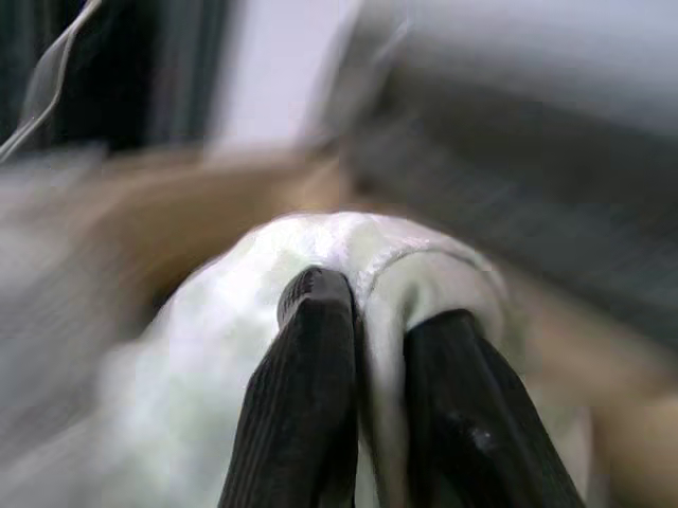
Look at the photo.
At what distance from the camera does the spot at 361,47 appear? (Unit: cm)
Somewhere near 39.5 centimeters.

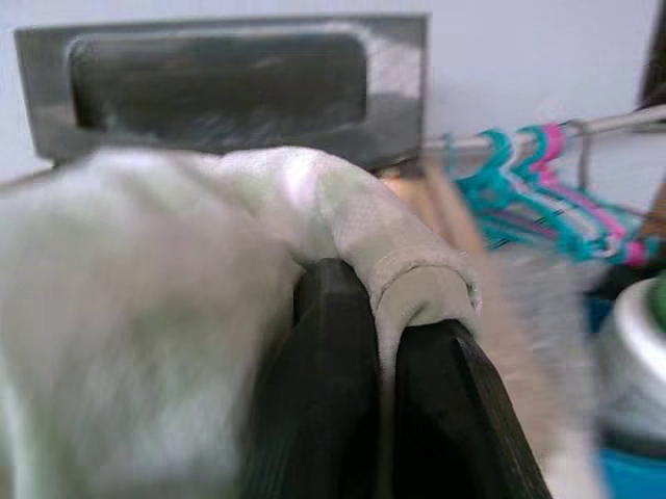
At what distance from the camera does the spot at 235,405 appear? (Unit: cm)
Somewhere near 6.0 centimeters.

